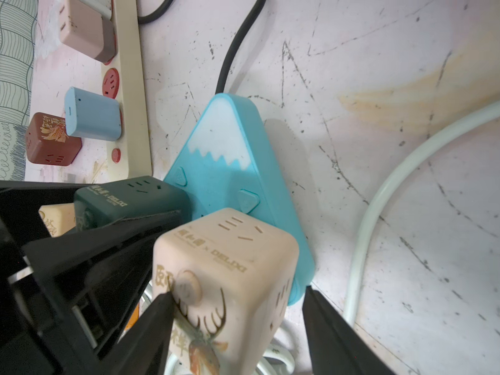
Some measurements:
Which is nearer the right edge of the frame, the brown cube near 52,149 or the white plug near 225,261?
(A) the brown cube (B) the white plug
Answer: (B)
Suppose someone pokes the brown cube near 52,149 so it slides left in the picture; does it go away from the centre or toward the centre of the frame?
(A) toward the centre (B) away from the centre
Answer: (B)
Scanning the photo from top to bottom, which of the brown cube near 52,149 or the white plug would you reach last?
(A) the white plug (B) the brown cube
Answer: (A)
